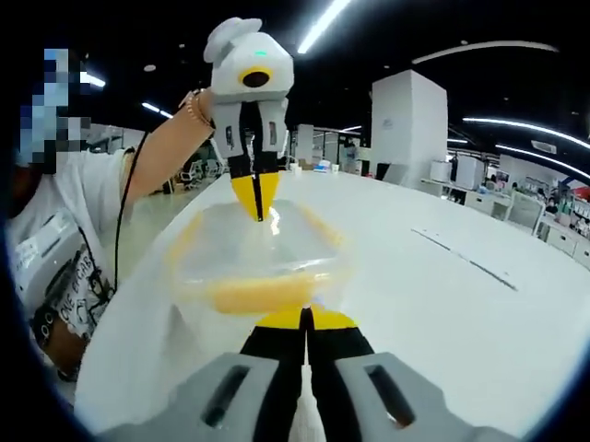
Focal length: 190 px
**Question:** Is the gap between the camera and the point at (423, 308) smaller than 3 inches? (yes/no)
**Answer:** No

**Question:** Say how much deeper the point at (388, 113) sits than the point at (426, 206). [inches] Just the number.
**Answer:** 80.5

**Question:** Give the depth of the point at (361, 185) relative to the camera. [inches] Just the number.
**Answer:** 42.2

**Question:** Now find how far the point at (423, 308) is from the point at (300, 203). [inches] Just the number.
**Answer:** 19.2

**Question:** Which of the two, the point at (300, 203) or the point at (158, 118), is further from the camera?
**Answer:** point at (158, 118)

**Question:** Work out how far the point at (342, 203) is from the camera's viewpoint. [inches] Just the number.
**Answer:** 24.8

